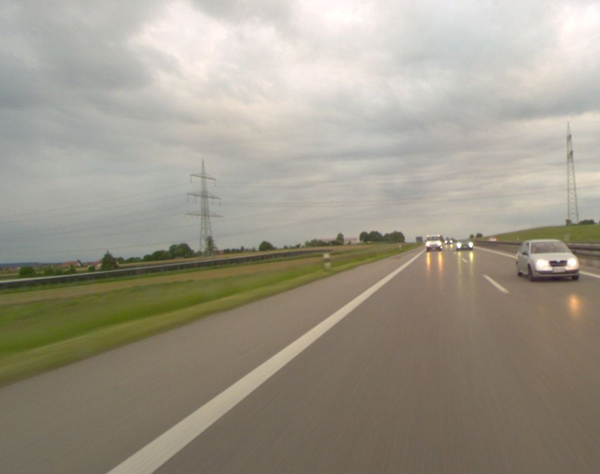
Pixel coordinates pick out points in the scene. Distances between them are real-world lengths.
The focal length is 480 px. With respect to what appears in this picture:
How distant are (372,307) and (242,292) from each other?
25.0 ft

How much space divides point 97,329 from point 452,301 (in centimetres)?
793

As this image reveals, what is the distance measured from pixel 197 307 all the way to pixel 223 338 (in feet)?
19.9

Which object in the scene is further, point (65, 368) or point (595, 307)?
point (595, 307)

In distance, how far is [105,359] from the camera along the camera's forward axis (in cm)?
848

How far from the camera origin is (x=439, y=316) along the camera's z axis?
387 inches

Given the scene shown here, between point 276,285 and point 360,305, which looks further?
point 276,285

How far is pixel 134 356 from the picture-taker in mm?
8492

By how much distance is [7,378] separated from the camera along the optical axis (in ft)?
24.6

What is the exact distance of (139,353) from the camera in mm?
8686

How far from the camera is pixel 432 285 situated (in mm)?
16043

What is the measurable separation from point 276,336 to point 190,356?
1556 mm

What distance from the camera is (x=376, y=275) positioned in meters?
22.6

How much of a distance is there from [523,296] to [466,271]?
10.2 meters

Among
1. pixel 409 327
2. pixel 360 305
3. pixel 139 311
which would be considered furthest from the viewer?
pixel 139 311

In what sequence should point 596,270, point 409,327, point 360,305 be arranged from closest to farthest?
point 409,327
point 360,305
point 596,270

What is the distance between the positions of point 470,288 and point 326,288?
5.32 meters

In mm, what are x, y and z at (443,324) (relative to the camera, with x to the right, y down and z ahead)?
(2751, 1692, 8784)

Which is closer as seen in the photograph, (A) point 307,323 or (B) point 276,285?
(A) point 307,323

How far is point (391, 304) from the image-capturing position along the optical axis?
477 inches

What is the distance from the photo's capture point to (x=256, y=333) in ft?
31.6

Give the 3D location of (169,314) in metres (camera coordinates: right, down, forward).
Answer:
(-3.19, 2.06, 14.10)

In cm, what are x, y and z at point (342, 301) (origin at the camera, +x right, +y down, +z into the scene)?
(128, 179, 1353)
